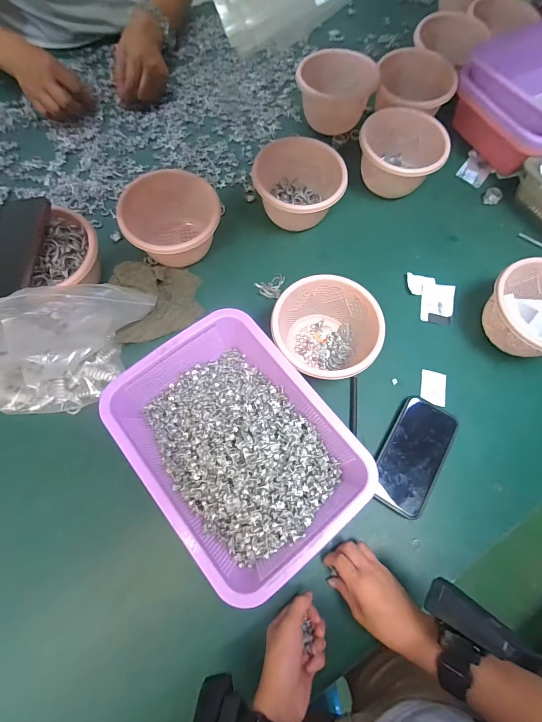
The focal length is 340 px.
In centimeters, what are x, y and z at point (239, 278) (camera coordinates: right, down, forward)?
(-5.3, -13.8, 57.1)

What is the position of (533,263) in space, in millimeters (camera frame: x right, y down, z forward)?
(382, -142, 495)

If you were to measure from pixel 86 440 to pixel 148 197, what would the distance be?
380mm

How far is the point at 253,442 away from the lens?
1.325 ft

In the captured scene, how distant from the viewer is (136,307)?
1.531ft

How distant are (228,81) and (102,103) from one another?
0.841 feet

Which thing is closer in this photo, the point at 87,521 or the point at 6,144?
the point at 87,521

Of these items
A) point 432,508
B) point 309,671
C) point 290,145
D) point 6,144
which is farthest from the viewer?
point 6,144

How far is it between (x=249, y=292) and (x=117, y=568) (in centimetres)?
43.4

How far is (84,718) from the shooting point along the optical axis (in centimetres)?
37.6

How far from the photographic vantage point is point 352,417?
1.637 feet

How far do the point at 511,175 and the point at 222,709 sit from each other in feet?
2.848

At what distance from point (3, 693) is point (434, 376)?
0.665 meters

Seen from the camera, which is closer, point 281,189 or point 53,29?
point 281,189

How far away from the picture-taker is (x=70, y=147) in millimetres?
634

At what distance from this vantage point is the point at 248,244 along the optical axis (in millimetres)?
592

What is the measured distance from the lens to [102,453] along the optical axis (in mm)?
490

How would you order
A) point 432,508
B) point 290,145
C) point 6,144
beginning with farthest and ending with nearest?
point 6,144 > point 290,145 > point 432,508

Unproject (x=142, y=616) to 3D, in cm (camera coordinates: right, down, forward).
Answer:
(-16.0, 32.0, 42.6)

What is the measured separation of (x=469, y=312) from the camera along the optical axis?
552 millimetres

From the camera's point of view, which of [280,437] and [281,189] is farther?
[281,189]

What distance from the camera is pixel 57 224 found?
1.585 feet
